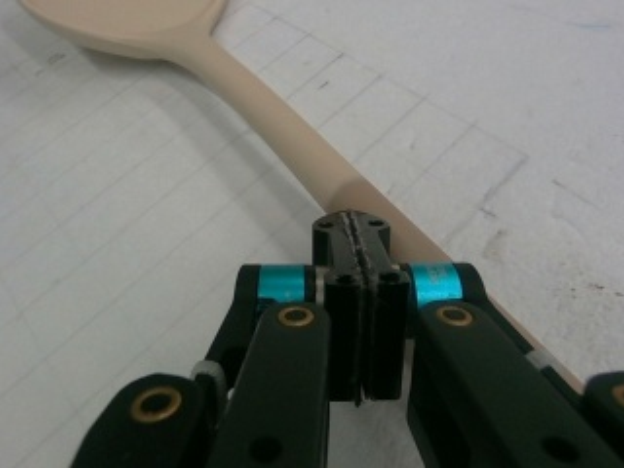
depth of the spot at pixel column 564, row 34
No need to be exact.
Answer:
15 cm
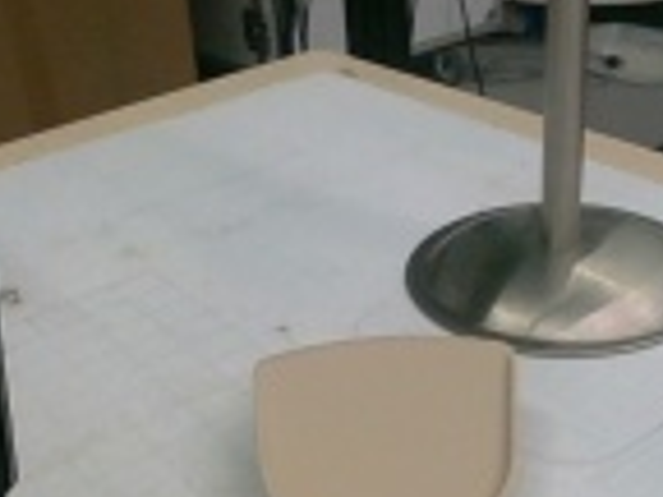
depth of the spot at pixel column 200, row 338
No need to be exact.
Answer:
47 cm
